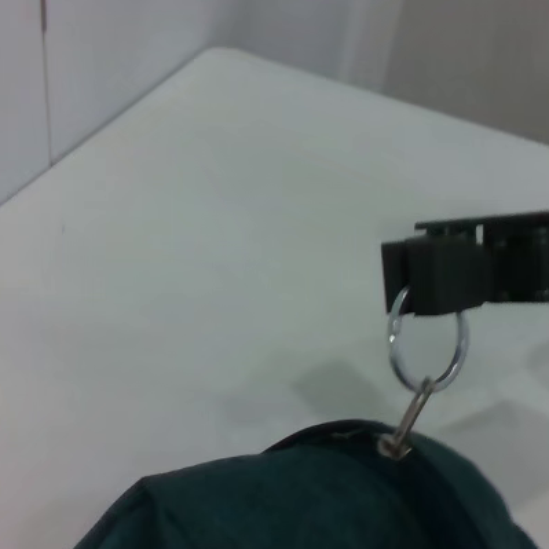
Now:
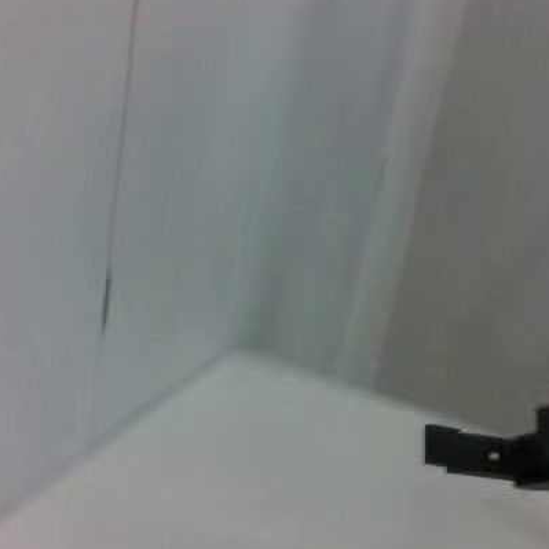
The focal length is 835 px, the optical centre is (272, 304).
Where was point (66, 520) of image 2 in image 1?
[22, 223]
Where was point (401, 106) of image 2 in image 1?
out of view
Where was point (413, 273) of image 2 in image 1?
out of view
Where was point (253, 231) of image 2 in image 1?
out of view
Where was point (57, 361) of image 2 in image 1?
out of view
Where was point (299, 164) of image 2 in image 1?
out of view
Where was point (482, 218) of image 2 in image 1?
out of view
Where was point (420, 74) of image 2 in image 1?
out of view
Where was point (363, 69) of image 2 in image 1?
out of view
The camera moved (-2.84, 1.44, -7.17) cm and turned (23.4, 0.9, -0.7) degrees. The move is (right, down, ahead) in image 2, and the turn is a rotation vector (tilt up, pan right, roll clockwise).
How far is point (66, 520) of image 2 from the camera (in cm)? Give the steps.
Match in image 1: (22, 223)
Lens distortion: small
Without the rotation = (22, 223) rotated by (-23.4, -0.9, 0.7) degrees = (-5, 570)
Parallax in x = -5 − 66 = -71 px
Pixels from centre = -5 − 272 = -277 px
Depth = (focal length × move right − pixels from centre × move ahead) / parallax = (835 × (-2.84) − (-277) × (-7.17)) / (-71) = (-2371.4 − 1986.09) / (-71) = -4357.49 / (-71) = 61.4 cm
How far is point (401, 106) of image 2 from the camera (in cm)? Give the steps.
Match in image 1: out of view, so can't triangulate
Estimated depth ≈ 103.6 cm
